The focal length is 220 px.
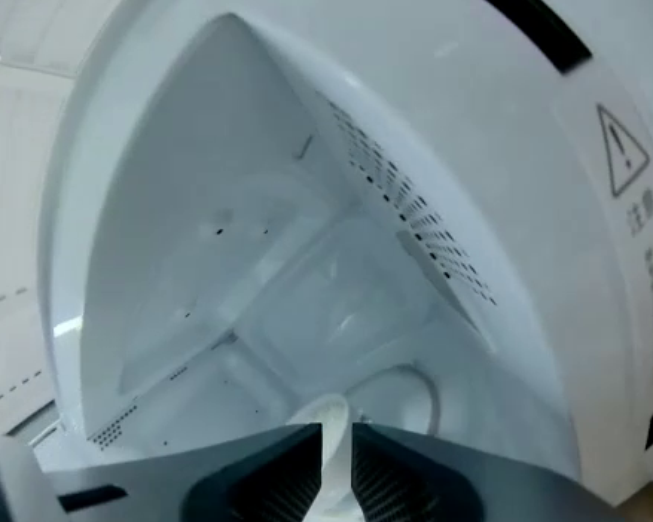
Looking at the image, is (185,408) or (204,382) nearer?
(185,408)

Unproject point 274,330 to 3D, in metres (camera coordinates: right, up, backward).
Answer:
(-0.082, -0.106, -0.333)

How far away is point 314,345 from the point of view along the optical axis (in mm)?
319

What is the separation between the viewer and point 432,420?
130 mm

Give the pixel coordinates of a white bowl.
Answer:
[325, 519]

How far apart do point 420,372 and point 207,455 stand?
0.20 m

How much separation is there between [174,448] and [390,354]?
0.27 metres

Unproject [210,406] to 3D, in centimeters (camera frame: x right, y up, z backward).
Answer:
(-15.3, -17.9, -23.2)

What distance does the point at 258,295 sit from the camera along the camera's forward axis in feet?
1.03

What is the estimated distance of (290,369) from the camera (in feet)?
1.10

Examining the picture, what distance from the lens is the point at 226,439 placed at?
0.21 meters

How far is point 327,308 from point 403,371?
135 millimetres

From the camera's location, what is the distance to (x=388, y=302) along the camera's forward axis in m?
0.28

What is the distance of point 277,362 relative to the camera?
0.34 m

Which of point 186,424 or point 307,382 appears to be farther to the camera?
point 307,382

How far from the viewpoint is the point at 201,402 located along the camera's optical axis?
22.9 centimetres

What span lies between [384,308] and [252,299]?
7.32 inches

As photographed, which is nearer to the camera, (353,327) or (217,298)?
(217,298)
